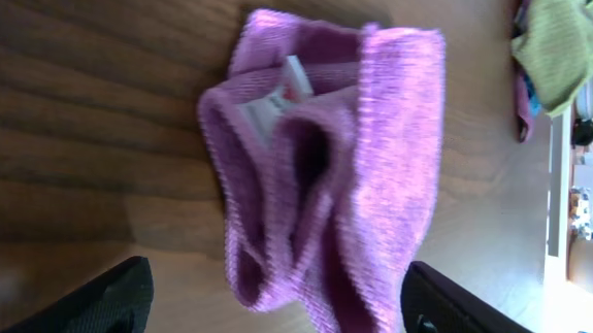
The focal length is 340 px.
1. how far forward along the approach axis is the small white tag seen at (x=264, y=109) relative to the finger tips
Approximately 4.1cm.
